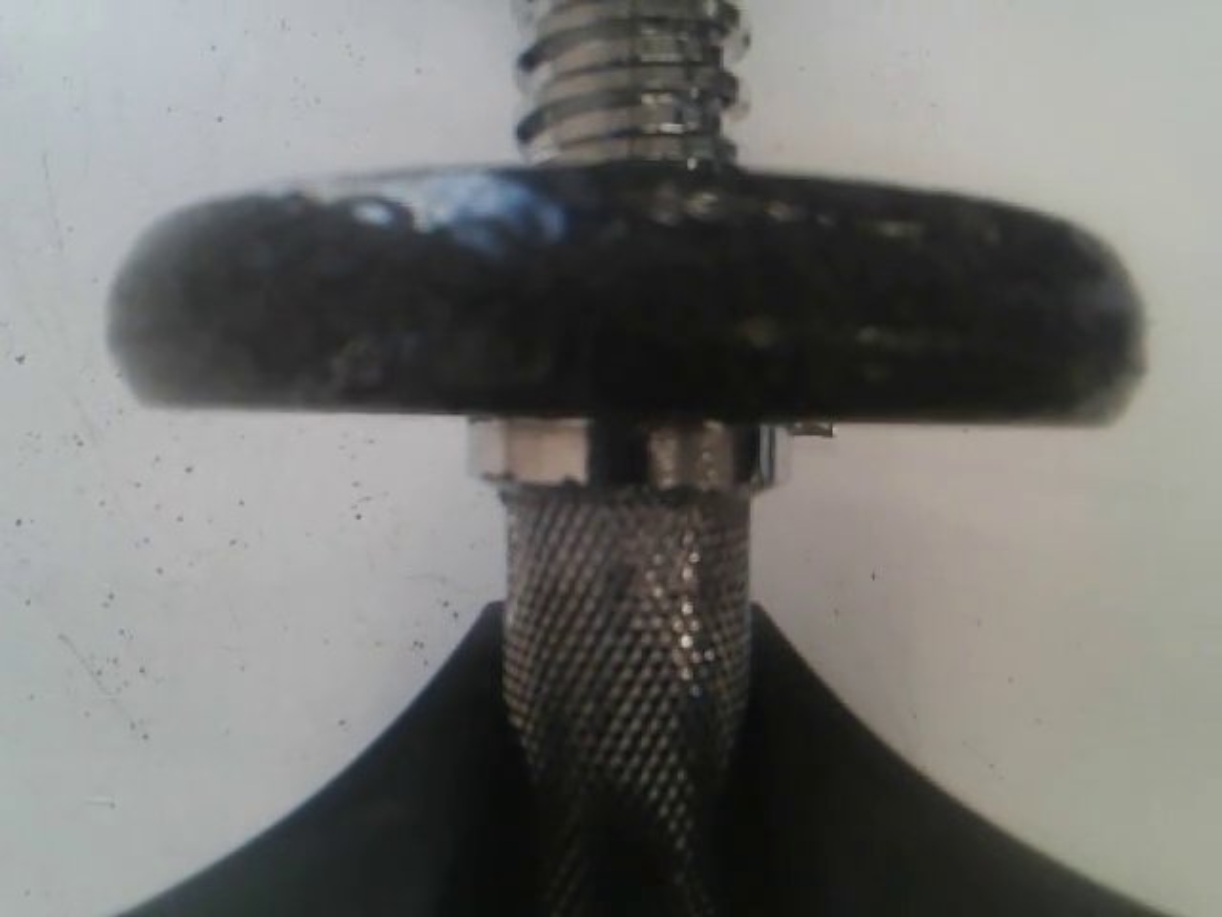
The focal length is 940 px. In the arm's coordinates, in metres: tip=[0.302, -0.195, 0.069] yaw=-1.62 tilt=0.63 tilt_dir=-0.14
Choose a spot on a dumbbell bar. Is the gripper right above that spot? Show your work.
Dumbbell bar: pixel (627, 633)
Spot straight below the gripper: (620, 666)
Offset right in the image ≈ -0.003 m
Offset up in the image ≈ 0.002 m
Image right, in the arm's axes = (cos(yaw), sin(yaw)) = (cos(-1.62), sin(-1.62)) = (-0.049, -0.999)
Image up, in the arm's axes = (-sin(yaw), cos(yaw)) = (0.999, -0.049)
Move = offset right × image right + offset up × image up = -0.003 × (-0.049, -0.999) + 0.002 × (0.999, -0.049) = (0.002, 0.003) m
Goal = tip + move = (0.302, -0.195) + (0.002, 0.003) = (0.304, -0.192) m
Distance to move = √(0.002² + 0.003²) = 0.004 m
Lined up (within 0.02 m)? 0.004 < 0.02, so yes
